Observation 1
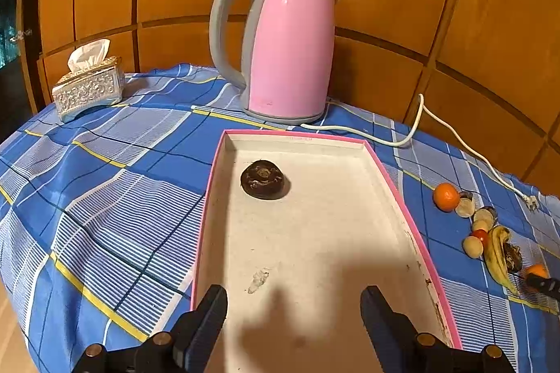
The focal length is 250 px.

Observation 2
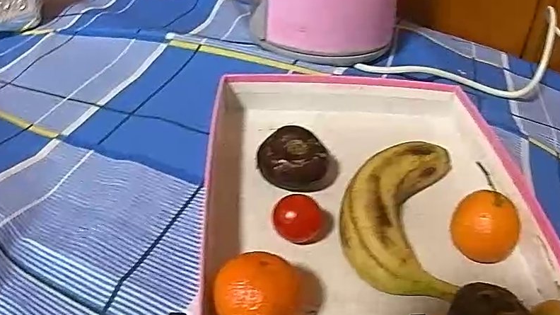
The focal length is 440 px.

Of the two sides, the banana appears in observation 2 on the right.
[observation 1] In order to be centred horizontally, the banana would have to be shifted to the left.
